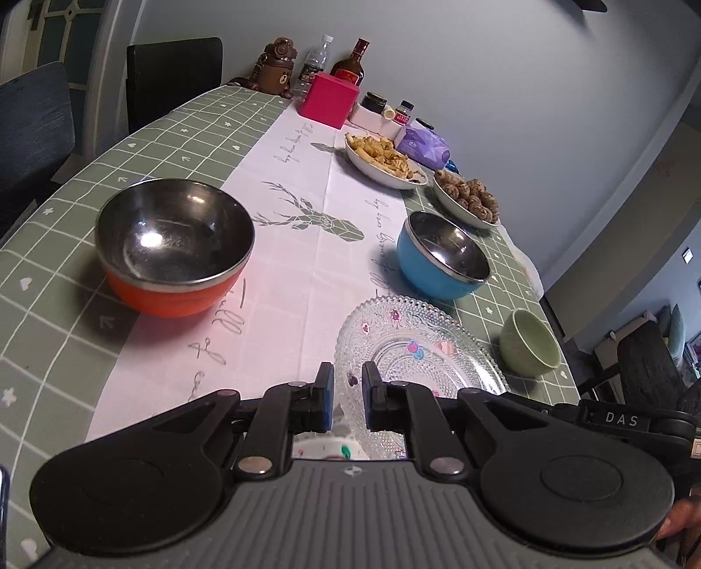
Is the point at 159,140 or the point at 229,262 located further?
the point at 159,140

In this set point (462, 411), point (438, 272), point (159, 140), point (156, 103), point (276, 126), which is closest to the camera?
point (462, 411)

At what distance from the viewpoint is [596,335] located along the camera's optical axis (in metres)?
2.06

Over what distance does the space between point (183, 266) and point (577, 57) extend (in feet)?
4.50

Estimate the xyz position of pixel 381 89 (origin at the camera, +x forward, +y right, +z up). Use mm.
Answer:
(896, 96, 646)

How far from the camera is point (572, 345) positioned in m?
2.17

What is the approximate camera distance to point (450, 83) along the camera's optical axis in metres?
0.88

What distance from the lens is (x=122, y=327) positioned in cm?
21.0

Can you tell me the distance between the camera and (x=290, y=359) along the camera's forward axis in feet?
0.87

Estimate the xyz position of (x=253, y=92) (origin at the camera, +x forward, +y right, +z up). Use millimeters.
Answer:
(726, -260, 532)

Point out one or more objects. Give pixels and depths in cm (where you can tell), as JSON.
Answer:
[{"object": "orange steel-lined bowl", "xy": [174, 246], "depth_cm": 25.2}, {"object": "green checked tablecloth", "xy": [65, 351]}, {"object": "small green ceramic bowl", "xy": [530, 345]}, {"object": "pink box", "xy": [329, 100], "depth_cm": 71.4}, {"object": "blue steel-lined bowl", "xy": [442, 259]}, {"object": "clear patterned glass plate", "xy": [416, 351]}]

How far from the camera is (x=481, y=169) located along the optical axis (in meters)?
1.10

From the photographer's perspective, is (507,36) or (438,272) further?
(507,36)

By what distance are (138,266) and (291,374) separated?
153 mm

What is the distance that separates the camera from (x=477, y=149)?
1044mm

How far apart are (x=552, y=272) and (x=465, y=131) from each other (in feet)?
2.98

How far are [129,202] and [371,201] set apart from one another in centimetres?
39.4

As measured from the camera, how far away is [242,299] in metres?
0.29
